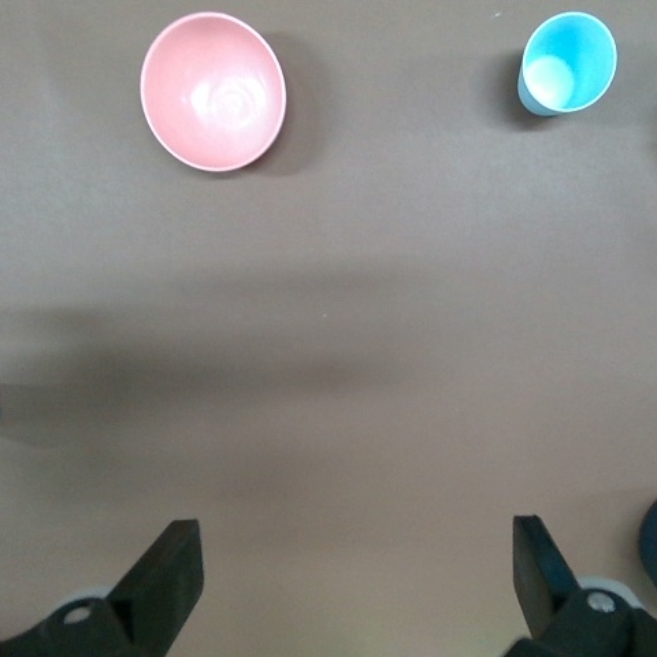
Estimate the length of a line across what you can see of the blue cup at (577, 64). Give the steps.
Physical size ≈ 8.8 cm
Opposite edges: (522, 64), (616, 64)
Size in the image = 616 - 522 = 94 px
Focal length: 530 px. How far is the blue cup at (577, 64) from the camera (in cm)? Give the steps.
Depth = focal length × physical size / size in the image = 530 × 8.8 / 94 = 49.6 cm
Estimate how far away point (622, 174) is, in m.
0.522
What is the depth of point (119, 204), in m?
0.559
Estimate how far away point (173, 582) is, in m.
0.130
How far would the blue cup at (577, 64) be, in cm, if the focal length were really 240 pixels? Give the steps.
Depth = focal length × physical size / size in the image = 240 × 8.8 / 94 = 22.5 cm
